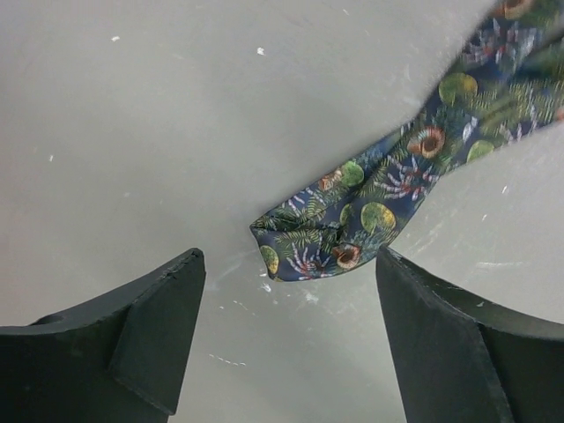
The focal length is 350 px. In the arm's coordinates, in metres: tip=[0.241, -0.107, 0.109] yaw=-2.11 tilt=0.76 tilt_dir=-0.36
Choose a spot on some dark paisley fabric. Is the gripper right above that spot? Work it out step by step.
Dark paisley fabric: at (500, 92)
Spot straight below the gripper: (311, 226)
Error right in the picture ≈ 0.110 m
Error up in the picture ≈ 0.080 m
Picture right, in the arm's axes = (cos(yaw), sin(yaw)) = (cos(-2.11), sin(-2.11)) = (-0.513, -0.858)
Picture up, in the arm's axes = (-sin(yaw), cos(yaw)) = (0.858, -0.513)
Move = error right × picture right + error up × picture up = 0.110 × (-0.513, -0.858) + 0.080 × (0.858, -0.513) = (0.012, -0.135) m
Target = tip + move = (0.241, -0.107) + (0.012, -0.135) = (0.253, -0.242) m
Length of the move = √(0.012² + (-0.135)²) = 0.136 m
Lined up (within 0.02 m)? 0.136 ≥ 0.02, so no
